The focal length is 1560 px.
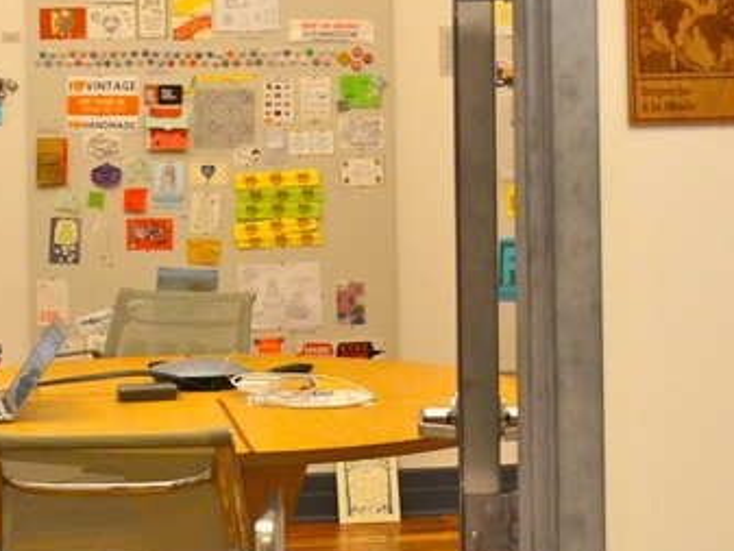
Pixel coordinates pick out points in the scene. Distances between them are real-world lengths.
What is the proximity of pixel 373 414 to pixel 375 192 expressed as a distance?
219 cm

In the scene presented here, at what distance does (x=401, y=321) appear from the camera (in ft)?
18.5

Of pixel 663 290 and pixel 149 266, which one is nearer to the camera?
pixel 663 290

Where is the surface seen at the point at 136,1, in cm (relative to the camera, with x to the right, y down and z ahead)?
(-81, -96, 539)

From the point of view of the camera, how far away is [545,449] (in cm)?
186

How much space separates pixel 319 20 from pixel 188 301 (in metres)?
1.26

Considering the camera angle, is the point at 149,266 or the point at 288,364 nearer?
the point at 288,364

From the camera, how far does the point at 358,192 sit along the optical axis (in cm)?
557

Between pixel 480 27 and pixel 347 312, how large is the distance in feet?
11.9

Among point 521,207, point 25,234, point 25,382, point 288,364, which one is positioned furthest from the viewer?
point 25,234

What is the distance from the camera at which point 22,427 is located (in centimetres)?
335

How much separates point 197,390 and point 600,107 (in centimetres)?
223

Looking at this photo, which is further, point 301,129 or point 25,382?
point 301,129

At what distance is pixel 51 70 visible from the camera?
5.36 metres

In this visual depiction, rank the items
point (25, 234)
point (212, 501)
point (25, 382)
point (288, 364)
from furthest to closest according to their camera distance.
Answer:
1. point (25, 234)
2. point (288, 364)
3. point (25, 382)
4. point (212, 501)

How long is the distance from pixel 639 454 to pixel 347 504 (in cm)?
378

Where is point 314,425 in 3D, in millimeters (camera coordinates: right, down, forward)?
(-112, 318, 3337)

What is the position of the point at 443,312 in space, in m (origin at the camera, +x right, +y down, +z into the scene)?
(0.27, 0.13, 5.66)

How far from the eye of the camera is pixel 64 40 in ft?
17.6

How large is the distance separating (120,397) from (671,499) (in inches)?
80.5

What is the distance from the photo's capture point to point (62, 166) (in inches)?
212

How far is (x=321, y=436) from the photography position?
10.5 feet

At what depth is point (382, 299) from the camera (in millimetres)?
5615
